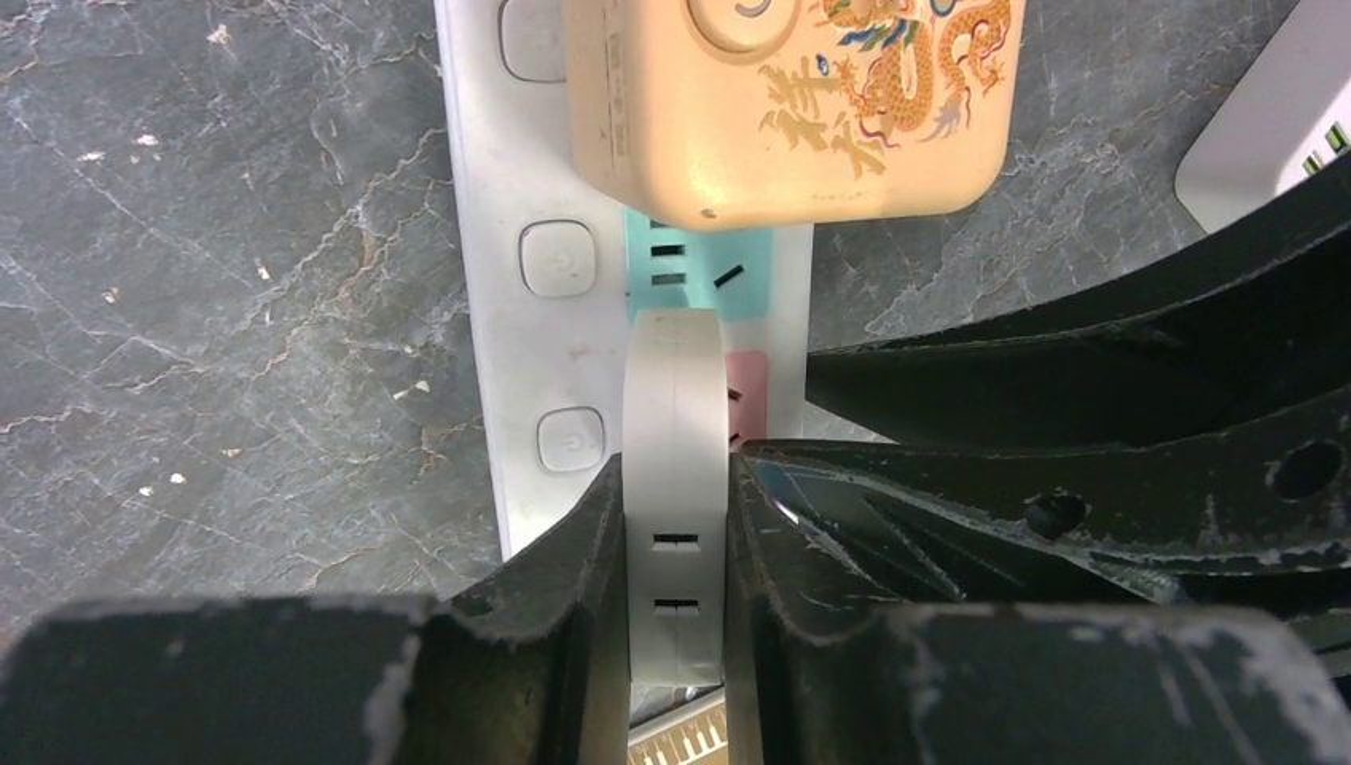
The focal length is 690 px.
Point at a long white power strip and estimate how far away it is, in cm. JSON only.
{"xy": [574, 263], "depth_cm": 14.0}
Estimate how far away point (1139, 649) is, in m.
0.032
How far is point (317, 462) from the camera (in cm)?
17.3
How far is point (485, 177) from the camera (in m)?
0.129
